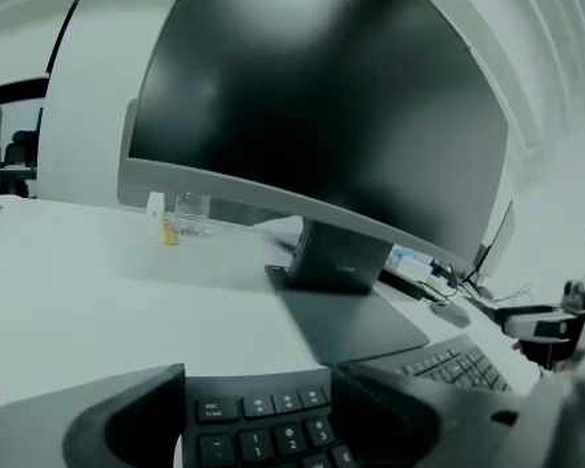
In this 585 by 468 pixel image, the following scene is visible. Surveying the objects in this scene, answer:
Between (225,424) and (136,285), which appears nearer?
(225,424)

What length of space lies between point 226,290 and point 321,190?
157mm

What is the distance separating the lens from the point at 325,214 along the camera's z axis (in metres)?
0.169

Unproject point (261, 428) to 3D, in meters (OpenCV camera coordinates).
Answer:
(-0.013, 0.098, 0.072)

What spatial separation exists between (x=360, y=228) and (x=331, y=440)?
6.58 inches

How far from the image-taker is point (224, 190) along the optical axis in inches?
5.21

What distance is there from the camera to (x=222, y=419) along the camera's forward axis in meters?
0.070

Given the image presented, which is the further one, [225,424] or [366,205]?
[366,205]

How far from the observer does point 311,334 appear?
0.607 feet

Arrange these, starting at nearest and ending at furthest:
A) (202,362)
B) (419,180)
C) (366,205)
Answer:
(202,362), (366,205), (419,180)

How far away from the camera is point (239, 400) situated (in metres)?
0.085

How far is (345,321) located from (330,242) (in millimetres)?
103

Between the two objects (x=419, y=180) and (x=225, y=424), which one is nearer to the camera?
(x=225, y=424)

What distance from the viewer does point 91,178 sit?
1.188 feet

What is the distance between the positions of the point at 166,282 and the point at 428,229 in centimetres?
32.8

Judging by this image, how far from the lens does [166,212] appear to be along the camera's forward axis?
43.0 cm

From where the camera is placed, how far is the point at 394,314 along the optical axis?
28.9cm

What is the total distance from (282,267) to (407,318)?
0.241 m

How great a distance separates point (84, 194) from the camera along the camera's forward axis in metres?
0.360

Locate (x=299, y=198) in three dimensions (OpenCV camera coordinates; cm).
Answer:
(0.6, -2.7, 15.6)

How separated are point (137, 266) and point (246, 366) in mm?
189

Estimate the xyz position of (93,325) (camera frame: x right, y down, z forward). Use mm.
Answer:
(-163, 70, 107)

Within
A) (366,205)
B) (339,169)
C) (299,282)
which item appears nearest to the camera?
(339,169)
